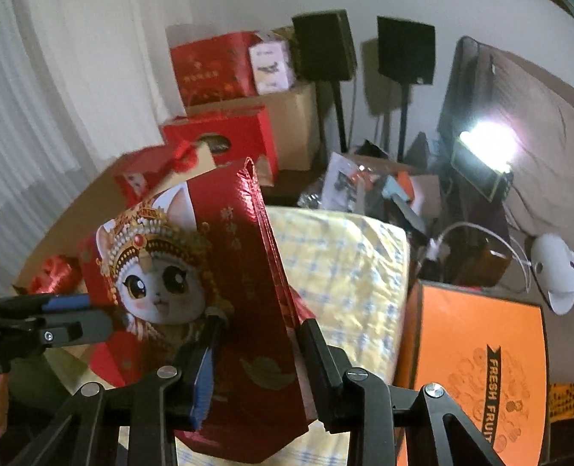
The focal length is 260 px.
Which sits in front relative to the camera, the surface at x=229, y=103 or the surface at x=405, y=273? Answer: The surface at x=405, y=273 sits closer.
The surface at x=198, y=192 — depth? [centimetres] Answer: Depth: 10.7 centimeters.
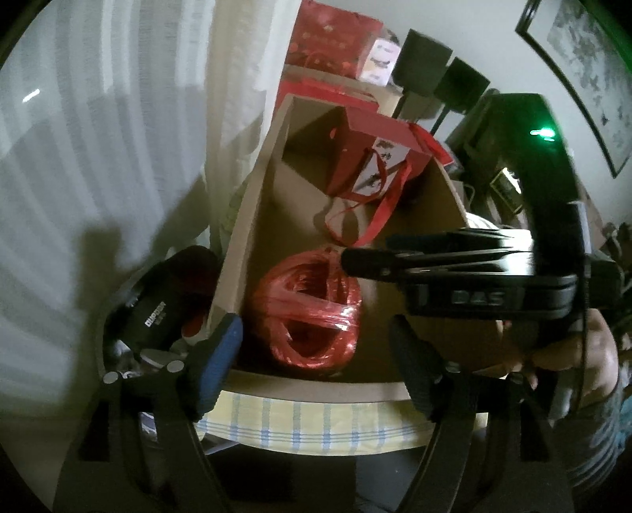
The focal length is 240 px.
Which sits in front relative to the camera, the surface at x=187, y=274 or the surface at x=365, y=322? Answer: The surface at x=365, y=322 sits closer.
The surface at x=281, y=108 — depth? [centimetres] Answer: Depth: 28.5 centimeters.
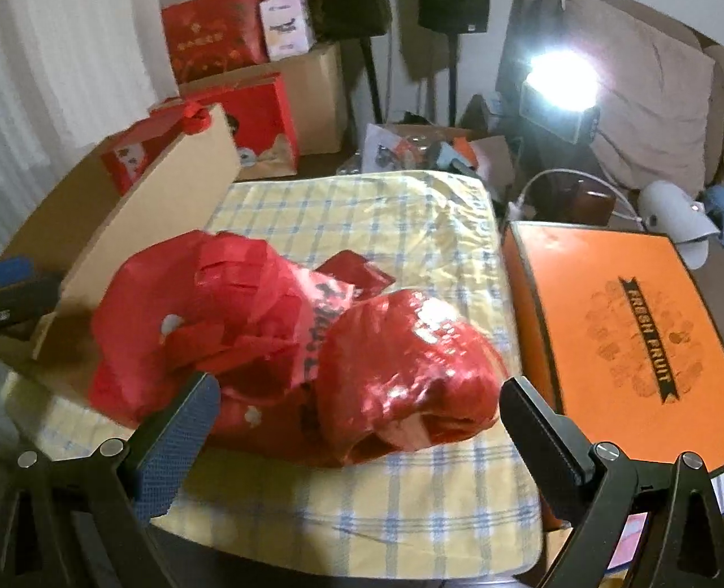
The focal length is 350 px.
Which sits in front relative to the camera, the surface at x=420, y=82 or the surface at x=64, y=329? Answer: The surface at x=64, y=329 sits closer.
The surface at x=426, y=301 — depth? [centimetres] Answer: Depth: 19.3 centimeters.
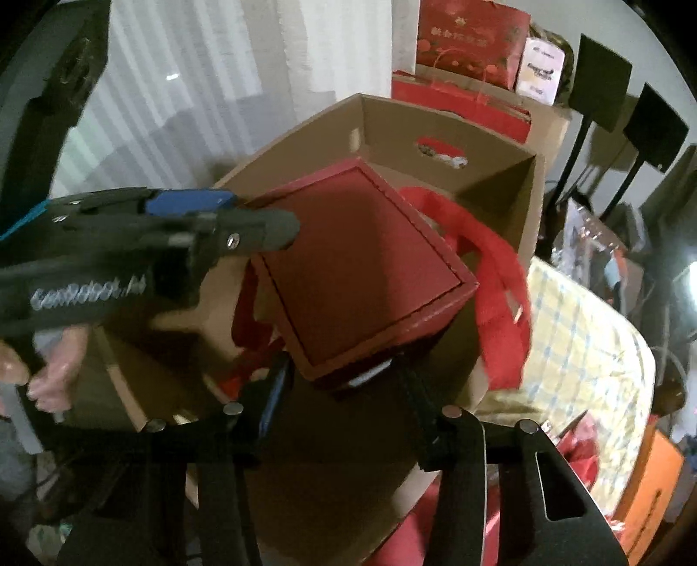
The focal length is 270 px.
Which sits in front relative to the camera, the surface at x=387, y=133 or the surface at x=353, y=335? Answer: The surface at x=353, y=335 sits closer.
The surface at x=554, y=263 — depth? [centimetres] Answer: Depth: 37.7 centimeters.
